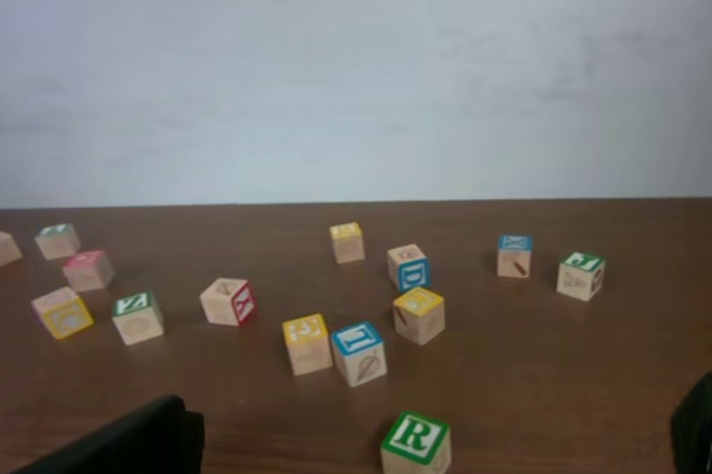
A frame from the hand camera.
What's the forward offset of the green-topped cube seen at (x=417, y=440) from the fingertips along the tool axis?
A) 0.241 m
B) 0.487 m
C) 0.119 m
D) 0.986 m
C
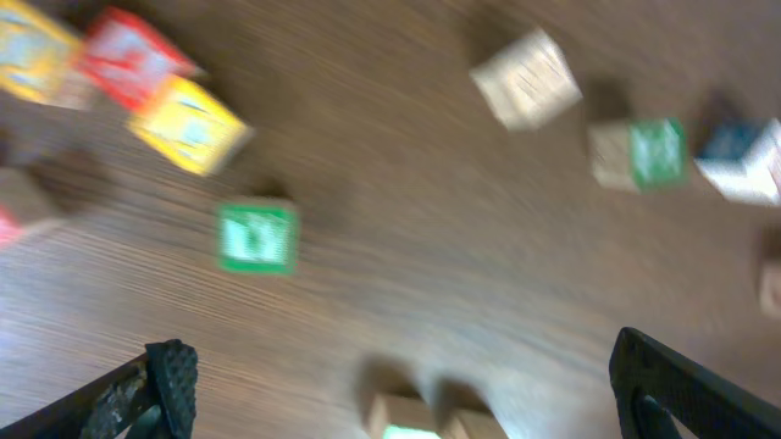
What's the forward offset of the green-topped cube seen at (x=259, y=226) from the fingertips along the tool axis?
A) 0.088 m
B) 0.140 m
A
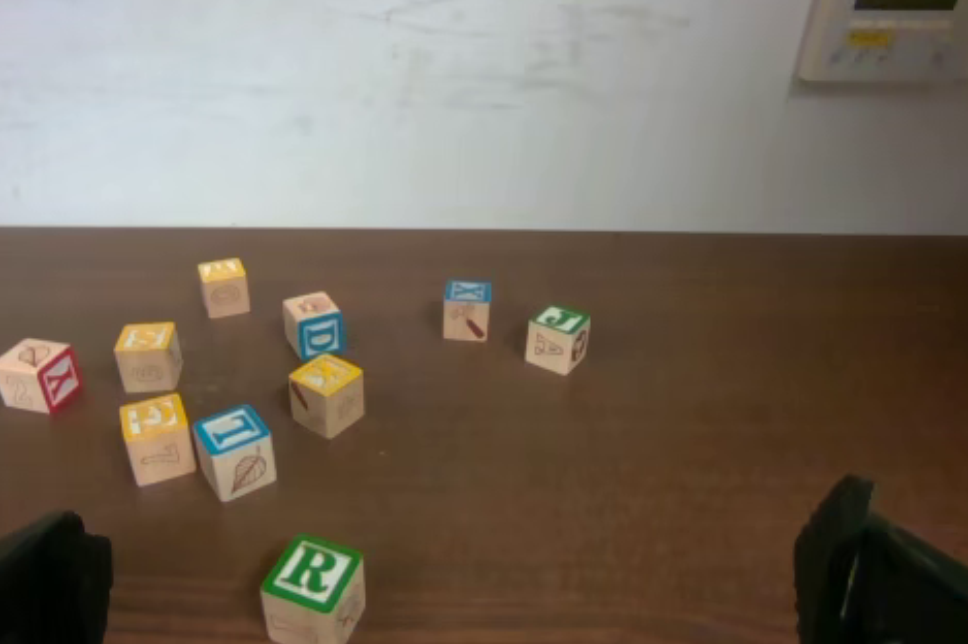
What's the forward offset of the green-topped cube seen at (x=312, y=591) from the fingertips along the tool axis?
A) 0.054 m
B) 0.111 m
B
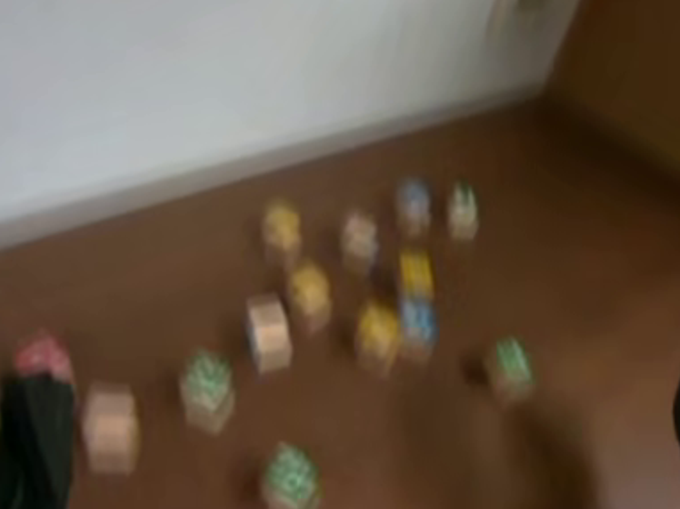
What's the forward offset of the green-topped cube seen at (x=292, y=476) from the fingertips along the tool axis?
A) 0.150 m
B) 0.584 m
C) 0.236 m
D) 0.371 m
C
